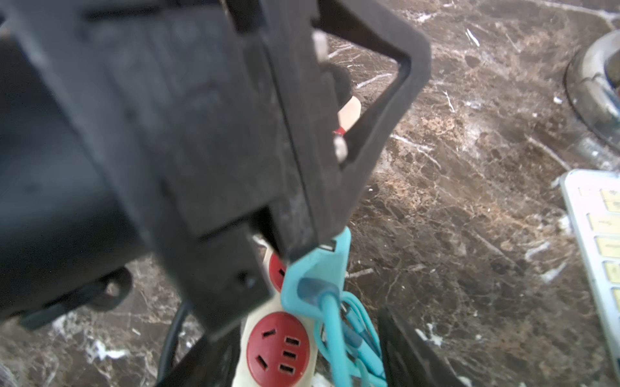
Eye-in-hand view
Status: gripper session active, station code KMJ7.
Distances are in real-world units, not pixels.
**Question:** how far away is the spot at pixel [454, 52] from the spot at pixel [540, 55]
**Answer:** 90mm

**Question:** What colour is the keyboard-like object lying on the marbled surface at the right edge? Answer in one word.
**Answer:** White

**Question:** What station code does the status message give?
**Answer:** KMJ7

**Question:** What's the camera depth reading for the spot at pixel [506, 221]?
**Answer:** 175mm

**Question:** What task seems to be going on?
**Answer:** The gripper seems to be handling a light blue plug and cable at a power strip.

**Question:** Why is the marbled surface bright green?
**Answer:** It isn't green; it's brown with white veins.

